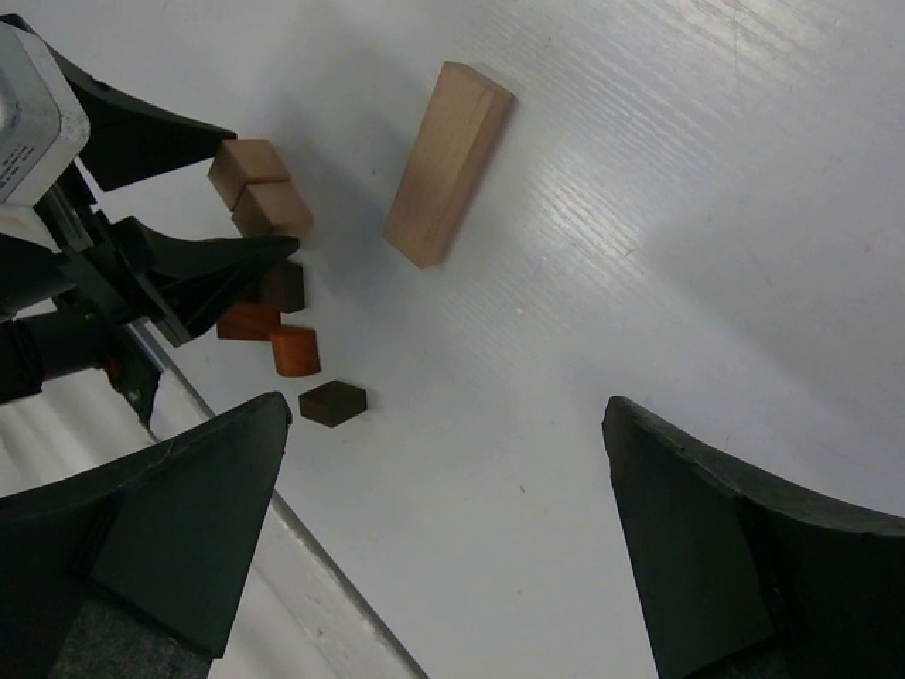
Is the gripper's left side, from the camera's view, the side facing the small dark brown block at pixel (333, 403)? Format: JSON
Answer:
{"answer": "yes"}
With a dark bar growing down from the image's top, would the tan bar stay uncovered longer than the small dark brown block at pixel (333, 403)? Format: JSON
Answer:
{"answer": "no"}
